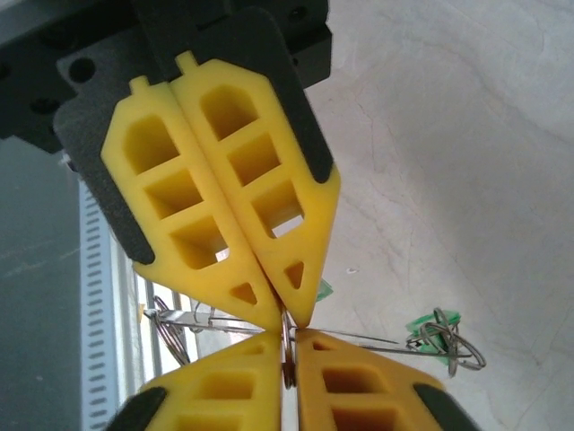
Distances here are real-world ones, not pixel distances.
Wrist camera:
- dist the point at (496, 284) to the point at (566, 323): 2.2 inches
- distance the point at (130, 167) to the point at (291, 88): 1.5 inches
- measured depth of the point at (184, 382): 2.6 inches
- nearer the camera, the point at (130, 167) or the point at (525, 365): The point at (130, 167)
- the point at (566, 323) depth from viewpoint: 10.9 inches
